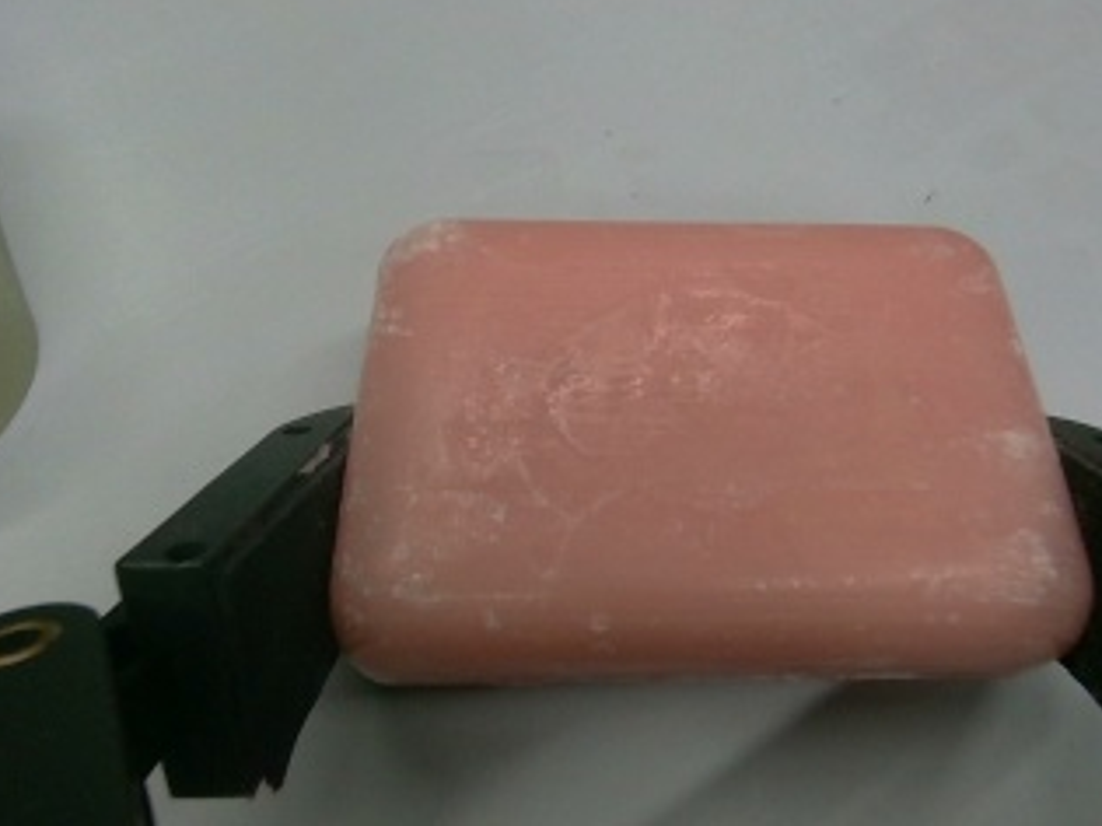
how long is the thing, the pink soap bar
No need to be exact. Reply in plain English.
The longest side of the pink soap bar is approximately 7 cm.
